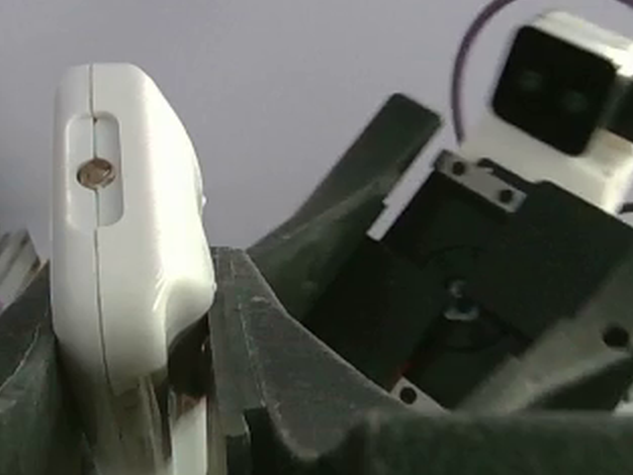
In camera coordinates, the spot at pixel x=538, y=148 has a depth of 30.8 cm.
The spot at pixel x=249, y=239 appears at a camera distance of 81.2 cm.
The spot at pixel x=217, y=324 sits 10.8 cm from the camera.
The spot at pixel x=245, y=312 is at a depth of 11.1 cm.
Between the spot at pixel x=92, y=413 and the spot at pixel x=249, y=239, the distance is 70.4 cm.
Of the spot at pixel x=561, y=302 and the spot at pixel x=92, y=413, the camera is closer to the spot at pixel x=92, y=413.
From the spot at pixel x=561, y=302 to the spot at pixel x=280, y=269 it is 10.0 cm.
The 3D distance between the spot at pixel x=217, y=324 and the spot at pixel x=538, y=148 comes to 22.6 cm.
